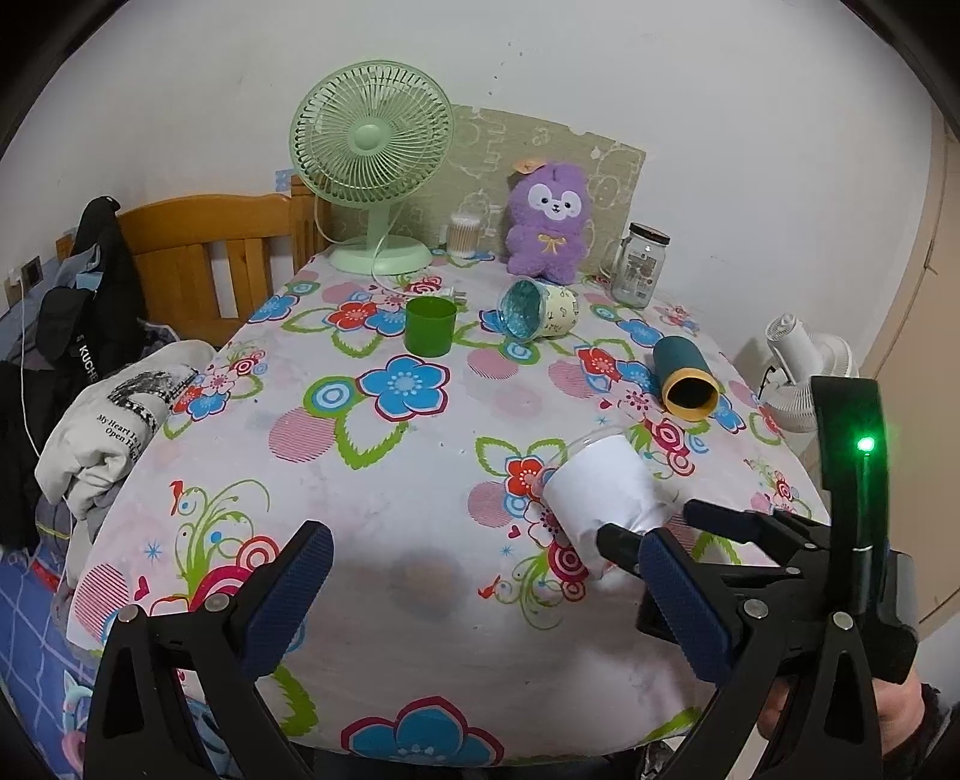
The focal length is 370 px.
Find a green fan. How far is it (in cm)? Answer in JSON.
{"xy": [371, 134], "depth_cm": 33.7}
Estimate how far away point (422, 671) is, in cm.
16.1
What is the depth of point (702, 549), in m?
0.244
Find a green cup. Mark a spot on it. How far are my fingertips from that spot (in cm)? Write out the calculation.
Where the fingertips would meet: at (482, 515), depth ≈ 13.1 cm
Green cup: at (431, 318), depth ≈ 38.0 cm
Ahead = object depth − fingertip depth = 38.0 − 13.1 = 24.9 cm
Right of the fingertips ≈ -5.5 cm
Down from the fingertips ≈ -14.2 cm
Total distance = √(ahead² + right² + down²) = √(24.9² + (-5.5)² + (-14.2)²) = 29.2 cm
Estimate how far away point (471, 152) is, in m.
0.533
